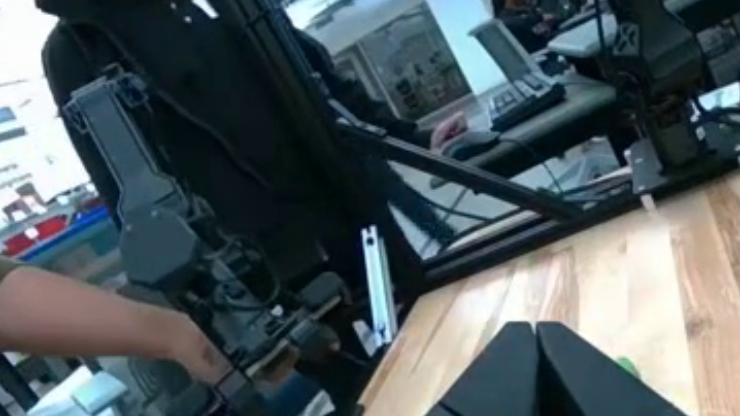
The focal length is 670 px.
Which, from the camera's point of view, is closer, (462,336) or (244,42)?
(462,336)

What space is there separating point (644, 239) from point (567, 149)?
491 mm

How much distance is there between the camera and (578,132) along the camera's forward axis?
1087 mm

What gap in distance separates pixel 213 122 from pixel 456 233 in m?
0.486

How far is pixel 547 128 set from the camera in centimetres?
109.1

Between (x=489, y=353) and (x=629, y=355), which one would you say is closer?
(x=489, y=353)

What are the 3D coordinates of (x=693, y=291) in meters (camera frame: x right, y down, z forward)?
(0.251, 0.065, 0.488)

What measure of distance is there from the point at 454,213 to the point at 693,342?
49.4cm

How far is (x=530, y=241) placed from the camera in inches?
30.52

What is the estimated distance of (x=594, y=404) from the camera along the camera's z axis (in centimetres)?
7.2

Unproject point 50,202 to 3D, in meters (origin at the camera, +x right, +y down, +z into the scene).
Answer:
(-1.761, -0.023, 4.038)

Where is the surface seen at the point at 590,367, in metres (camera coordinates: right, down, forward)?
(0.028, 0.020, 0.082)

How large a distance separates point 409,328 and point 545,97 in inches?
23.86

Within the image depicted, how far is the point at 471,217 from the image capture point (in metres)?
0.904

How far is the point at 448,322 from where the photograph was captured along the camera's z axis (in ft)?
2.312

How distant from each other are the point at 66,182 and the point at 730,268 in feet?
13.393

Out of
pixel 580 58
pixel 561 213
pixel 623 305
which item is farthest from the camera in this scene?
pixel 580 58

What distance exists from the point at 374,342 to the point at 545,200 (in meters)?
0.254

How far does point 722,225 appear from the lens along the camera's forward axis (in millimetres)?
564

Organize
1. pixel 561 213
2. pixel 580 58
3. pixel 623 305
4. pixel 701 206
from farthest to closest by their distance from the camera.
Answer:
pixel 580 58, pixel 561 213, pixel 701 206, pixel 623 305

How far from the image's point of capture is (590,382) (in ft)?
0.254

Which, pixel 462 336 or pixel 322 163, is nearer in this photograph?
pixel 462 336

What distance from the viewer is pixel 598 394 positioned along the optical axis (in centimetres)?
7.4
